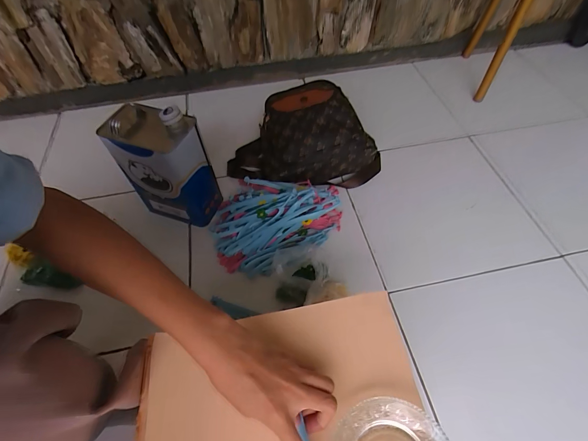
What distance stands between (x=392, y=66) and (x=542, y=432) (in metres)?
1.073

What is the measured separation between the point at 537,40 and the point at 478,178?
77.8 cm

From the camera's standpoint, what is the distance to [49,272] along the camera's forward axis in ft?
2.174

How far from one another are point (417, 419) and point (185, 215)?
0.585 m

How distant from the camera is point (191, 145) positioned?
23.01 inches

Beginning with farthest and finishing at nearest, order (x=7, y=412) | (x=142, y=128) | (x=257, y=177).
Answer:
(x=257, y=177) > (x=142, y=128) > (x=7, y=412)

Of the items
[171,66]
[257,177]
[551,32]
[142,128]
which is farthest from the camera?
[551,32]

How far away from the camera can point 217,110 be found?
101.4 cm

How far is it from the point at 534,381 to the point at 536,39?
1.134m

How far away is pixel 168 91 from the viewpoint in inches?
37.84

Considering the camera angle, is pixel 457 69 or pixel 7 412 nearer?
pixel 7 412

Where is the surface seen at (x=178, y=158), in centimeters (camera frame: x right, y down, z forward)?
(-20.8, -11.1, 56.1)

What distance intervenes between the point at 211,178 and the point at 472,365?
719 millimetres

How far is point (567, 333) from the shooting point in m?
0.624

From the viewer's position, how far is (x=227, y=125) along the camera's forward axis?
40.37 inches

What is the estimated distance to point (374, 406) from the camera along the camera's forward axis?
1.001ft

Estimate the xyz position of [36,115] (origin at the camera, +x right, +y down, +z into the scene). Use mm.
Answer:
(-773, -314, 936)

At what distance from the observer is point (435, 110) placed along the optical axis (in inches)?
49.11

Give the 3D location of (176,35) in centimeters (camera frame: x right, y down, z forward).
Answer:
(-32.7, -51.6, 86.7)

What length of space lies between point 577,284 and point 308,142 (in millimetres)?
622

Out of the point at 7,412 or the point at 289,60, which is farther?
the point at 289,60

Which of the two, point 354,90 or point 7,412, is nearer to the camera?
point 7,412

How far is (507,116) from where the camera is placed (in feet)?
3.980
